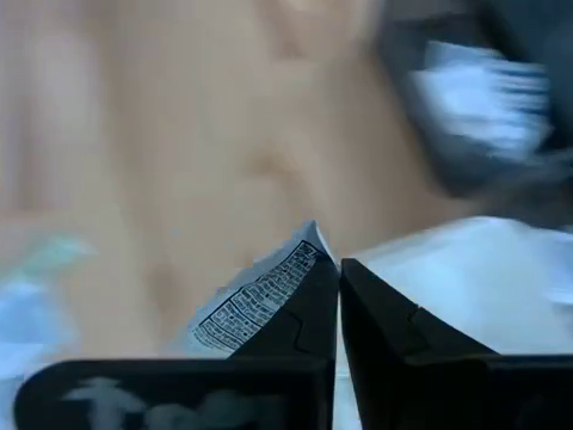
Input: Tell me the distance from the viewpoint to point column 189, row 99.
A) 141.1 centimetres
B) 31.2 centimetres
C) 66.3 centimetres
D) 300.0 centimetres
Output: B) 31.2 centimetres
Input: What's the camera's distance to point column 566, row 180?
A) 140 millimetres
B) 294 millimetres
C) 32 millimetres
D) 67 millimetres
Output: B) 294 millimetres
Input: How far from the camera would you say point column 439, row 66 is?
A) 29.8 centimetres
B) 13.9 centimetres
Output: A) 29.8 centimetres
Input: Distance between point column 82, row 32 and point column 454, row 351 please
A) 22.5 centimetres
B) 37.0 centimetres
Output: B) 37.0 centimetres
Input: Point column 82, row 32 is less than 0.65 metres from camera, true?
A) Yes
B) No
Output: A) Yes
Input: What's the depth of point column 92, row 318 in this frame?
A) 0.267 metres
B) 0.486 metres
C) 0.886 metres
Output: A) 0.267 metres
